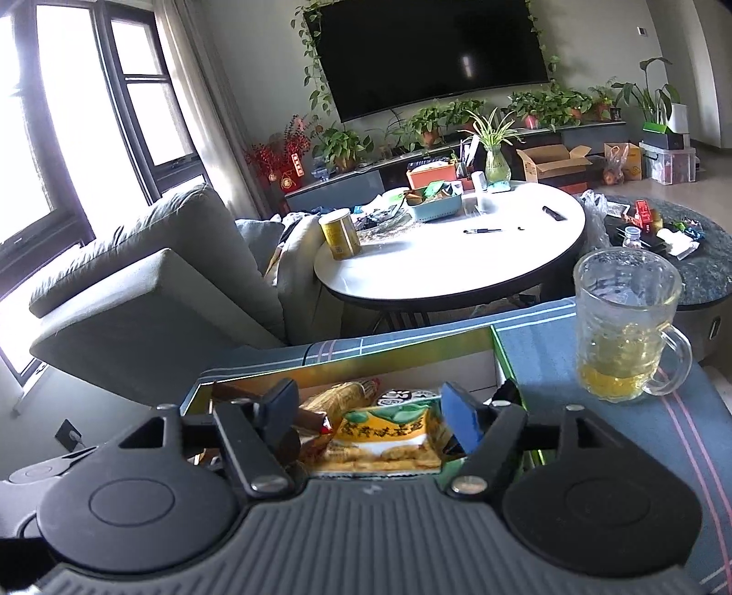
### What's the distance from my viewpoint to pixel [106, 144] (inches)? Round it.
~47 in

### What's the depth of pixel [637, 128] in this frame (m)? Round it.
~1.76 m

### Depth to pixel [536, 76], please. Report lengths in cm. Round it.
~183 cm

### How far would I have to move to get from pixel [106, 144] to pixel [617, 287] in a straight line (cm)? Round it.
~198 cm

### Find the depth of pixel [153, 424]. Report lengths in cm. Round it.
~7 cm

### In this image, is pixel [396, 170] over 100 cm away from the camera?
yep

